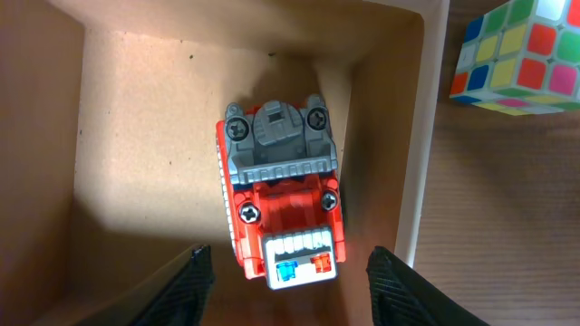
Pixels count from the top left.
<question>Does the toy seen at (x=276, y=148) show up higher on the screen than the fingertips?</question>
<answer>yes</answer>
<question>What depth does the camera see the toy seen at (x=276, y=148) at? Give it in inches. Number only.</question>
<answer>5.8</answer>
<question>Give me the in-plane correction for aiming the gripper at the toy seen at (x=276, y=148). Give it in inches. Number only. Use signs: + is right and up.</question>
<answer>[-0.2, 0.6]</answer>
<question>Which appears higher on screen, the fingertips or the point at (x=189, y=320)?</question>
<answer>the fingertips</answer>
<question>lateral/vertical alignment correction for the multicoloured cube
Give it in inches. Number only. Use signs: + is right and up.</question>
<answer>[5.0, 1.8]</answer>
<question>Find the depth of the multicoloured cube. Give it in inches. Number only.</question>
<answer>6.4</answer>
